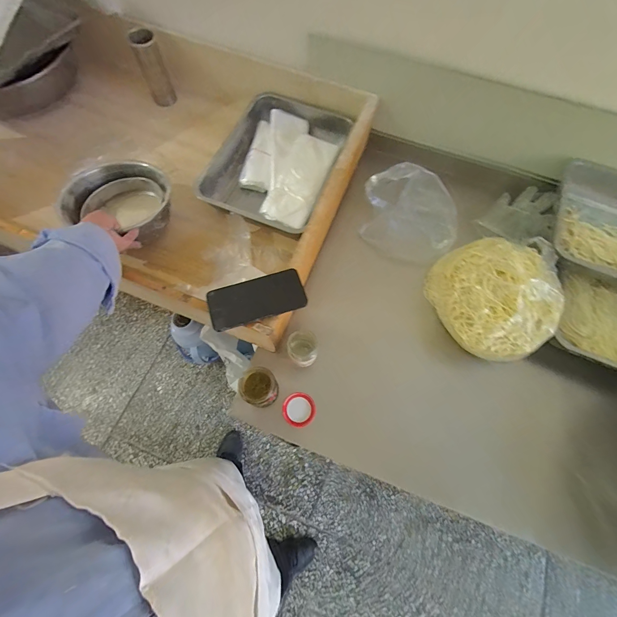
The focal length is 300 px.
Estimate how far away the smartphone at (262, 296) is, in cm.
52.2
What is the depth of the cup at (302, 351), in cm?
59.7
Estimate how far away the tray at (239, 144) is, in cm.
75.2
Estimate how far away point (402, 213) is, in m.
0.644
